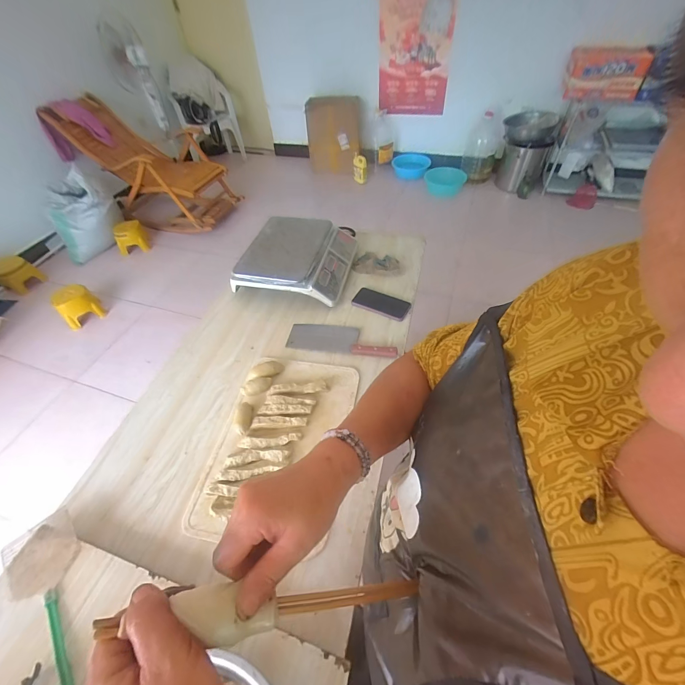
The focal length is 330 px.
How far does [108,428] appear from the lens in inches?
60.74

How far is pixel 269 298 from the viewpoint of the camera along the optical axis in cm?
96.8

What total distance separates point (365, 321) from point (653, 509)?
2.583 ft

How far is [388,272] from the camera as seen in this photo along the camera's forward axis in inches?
41.39

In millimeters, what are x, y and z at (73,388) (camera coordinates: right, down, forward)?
(-1361, 233, 1664)

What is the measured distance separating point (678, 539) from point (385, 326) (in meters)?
0.780

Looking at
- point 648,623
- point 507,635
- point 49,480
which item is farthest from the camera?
point 49,480

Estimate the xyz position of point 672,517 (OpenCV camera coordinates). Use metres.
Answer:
(0.142, 0.075, 0.142)

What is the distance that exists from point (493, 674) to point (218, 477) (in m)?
0.573

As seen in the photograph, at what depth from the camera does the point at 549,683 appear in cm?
16.3

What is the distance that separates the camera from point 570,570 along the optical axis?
169 mm

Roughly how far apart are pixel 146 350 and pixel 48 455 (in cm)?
61.5

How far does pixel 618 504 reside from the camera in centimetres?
15.6

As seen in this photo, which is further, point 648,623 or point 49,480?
point 49,480

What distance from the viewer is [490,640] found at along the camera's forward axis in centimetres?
19.4

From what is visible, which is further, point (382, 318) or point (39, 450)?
point (39, 450)

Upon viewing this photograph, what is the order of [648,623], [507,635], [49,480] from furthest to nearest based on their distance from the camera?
[49,480], [507,635], [648,623]

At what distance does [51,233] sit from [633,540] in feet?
9.612

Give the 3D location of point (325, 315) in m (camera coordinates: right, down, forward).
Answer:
(-0.051, -0.079, 0.956)

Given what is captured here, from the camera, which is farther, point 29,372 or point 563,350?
point 29,372

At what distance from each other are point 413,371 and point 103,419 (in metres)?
1.725

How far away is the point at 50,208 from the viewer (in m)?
2.058

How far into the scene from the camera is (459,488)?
25.5 centimetres
